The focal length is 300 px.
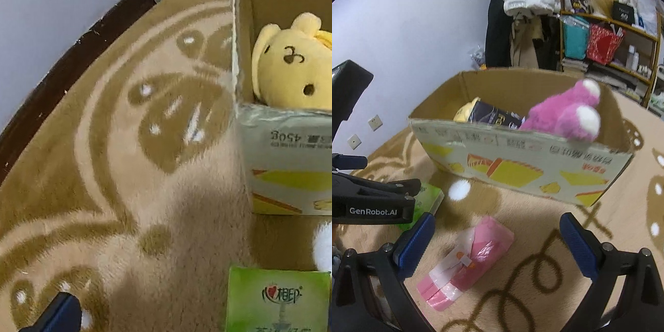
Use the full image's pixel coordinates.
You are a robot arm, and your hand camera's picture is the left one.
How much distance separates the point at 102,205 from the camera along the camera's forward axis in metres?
0.229

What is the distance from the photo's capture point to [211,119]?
0.755 feet

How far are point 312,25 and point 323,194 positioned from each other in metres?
0.104

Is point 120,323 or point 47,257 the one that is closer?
point 120,323

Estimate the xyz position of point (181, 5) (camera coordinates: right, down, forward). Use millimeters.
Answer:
(13, -208, 341)

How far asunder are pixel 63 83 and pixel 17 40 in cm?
26.7

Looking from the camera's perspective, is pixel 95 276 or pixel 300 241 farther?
pixel 95 276

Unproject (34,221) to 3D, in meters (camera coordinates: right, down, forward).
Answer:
(-0.119, 0.045, 0.243)

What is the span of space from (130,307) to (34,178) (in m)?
0.163

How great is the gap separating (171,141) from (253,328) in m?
0.153

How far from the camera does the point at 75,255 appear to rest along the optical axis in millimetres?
217

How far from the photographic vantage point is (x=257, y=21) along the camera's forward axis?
0.198m

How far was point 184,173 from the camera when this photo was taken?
214mm

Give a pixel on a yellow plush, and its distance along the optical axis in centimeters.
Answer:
[299,64], 14.1 centimeters

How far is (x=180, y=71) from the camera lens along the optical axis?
270 millimetres

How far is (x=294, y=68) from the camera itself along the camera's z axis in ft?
0.468

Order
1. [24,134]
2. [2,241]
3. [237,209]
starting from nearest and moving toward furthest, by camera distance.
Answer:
[237,209] → [2,241] → [24,134]

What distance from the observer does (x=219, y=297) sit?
0.518 ft
